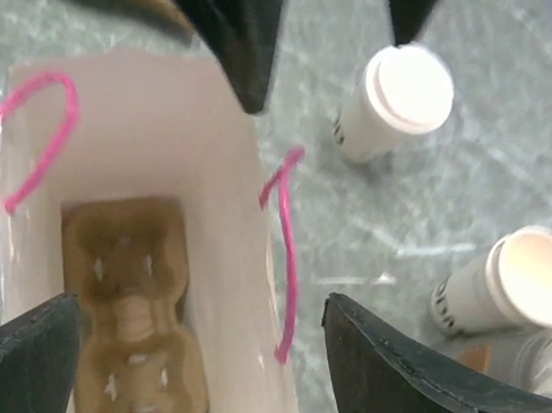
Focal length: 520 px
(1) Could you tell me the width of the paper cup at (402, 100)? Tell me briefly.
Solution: 3.2 in
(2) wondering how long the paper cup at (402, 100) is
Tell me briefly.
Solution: Somewhere around 4.7 in.
